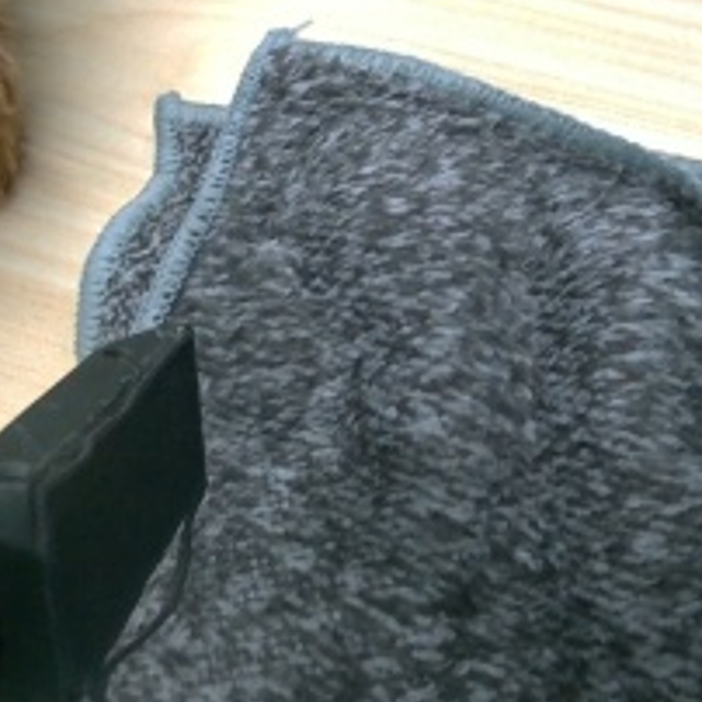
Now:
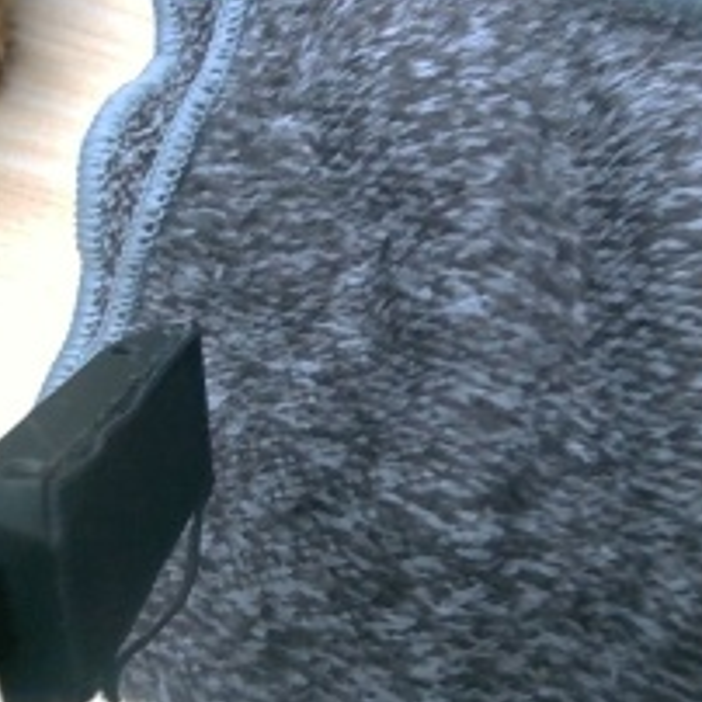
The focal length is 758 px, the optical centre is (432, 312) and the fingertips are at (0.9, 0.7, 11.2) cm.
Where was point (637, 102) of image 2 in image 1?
[585, 241]
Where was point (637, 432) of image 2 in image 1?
[577, 544]
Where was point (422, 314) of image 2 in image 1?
[387, 431]
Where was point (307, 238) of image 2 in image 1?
[287, 354]
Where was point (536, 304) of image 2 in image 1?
[490, 424]
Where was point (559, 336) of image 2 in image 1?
[511, 452]
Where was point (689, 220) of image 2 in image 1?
[627, 352]
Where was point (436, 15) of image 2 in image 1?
[409, 156]
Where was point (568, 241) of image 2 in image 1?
[521, 364]
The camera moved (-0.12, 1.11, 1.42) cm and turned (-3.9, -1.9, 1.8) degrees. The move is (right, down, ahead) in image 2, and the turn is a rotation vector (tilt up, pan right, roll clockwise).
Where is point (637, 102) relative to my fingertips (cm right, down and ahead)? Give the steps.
Same point in image 1: (585, 241)
Lens distortion: small
Without the rotation = (585, 241) rotated by (3.9, 1.9, -1.8) degrees = (610, 183)
Disparity in y = 183 - 102 = 81 px
Pixels from centre = 183 - 312 = -129 px
Depth = (focal length · move down - pixels from centre · move ahead) / disparity = (758 · 1.11 - (-129) · 1.42) / 81 = (841.38 - (-183.18)) / 81 = 1024.56 / 81 = 12.6 cm
Right of the camera = (x - centre x) · depth / focal length = (637 - 432) · 12.6 / 758 = 3.4 cm
Down from the camera = (y - centre y) · depth / focal length = (102 - 312) · 12.6 / 758 = -3.5 cm
Offset = (right, down, depth) - fingertips = (3.4, -3.5, 12.6) - (0.9, 0.7, 11.2) = (2.5, -4.2, 1.4) cm
If I closed now, would that point be between the fingertips? no
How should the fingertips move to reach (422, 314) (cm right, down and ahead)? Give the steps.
Same point in image 1: (387, 431)
Lens distortion: small
Without the rotation = (387, 431) rotated by (3.9, 1.9, -1.8) degrees = (415, 379)
Disparity in y = 379 - 314 = 65 px
Pixels from centre = 379 - 312 = 67 px
Depth = (focal length · move down - pixels from centre · move ahead) / disparity = (758 · 1.11 - 67 · 1.42) / 65 = (841.38 - 95.14) / 65 = 746.24 / 65 = 11.5 cm
Right of the camera = (x - centre x) · depth / focal length = (422 - 432) · 11.5 / 758 = -0.2 cm
Down from the camera = (y - centre y) · depth / focal length = (314 - 312) · 11.5 / 758 = 0.0 cm
Offset = (right, down, depth) - fingertips = (-0.2, 0.0, 11.5) - (0.9, 0.7, 11.2) = (-1.1, -0.7, 0.3) cm
If I closed now, would that point be between the fingertips? yes
